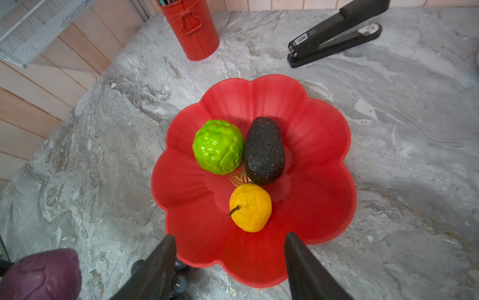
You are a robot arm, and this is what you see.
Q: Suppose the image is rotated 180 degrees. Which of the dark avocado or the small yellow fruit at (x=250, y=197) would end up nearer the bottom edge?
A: the dark avocado
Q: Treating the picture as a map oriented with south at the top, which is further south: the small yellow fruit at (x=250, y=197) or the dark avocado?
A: the dark avocado
